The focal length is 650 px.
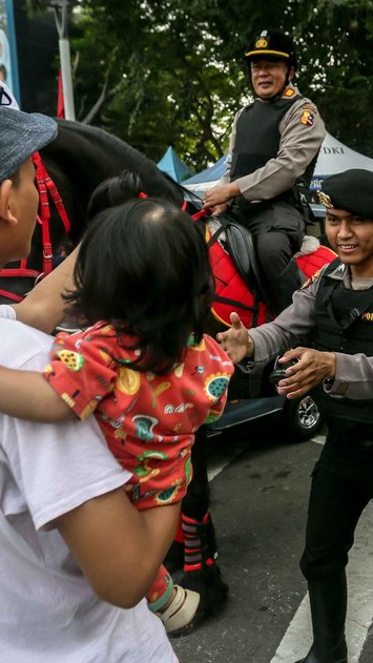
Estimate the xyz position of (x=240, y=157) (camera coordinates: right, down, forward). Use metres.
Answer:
(0.30, -0.98, 3.57)

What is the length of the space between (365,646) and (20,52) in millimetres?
16821

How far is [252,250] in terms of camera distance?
3292mm

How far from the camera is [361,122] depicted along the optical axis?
12.7 meters

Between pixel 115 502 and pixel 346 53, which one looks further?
pixel 346 53

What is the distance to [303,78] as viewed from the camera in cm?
1279

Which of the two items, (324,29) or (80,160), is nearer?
(80,160)

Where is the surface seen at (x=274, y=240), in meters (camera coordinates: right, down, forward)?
(0.45, -0.47, 3.30)

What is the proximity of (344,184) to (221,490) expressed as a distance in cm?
296

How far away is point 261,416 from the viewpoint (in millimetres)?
5198

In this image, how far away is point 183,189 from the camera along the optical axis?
3.32 m

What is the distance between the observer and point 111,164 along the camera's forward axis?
9.69 ft

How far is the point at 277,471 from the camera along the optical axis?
16.0 feet

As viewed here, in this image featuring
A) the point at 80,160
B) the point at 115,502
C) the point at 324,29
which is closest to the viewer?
the point at 115,502

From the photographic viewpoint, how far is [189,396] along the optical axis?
3.81 feet

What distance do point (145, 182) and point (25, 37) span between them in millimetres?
15544

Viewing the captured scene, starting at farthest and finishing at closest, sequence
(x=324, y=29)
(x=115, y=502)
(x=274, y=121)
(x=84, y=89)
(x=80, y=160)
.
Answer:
1. (x=84, y=89)
2. (x=324, y=29)
3. (x=274, y=121)
4. (x=80, y=160)
5. (x=115, y=502)

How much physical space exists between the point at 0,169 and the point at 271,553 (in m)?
3.16

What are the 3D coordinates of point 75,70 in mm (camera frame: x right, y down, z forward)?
(-3101, -7253, 17592)

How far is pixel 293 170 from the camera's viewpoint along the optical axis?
3293 mm

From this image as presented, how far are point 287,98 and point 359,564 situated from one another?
2.55m

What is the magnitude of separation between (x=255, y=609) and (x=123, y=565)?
8.15 feet

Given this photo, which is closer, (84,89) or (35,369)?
(35,369)
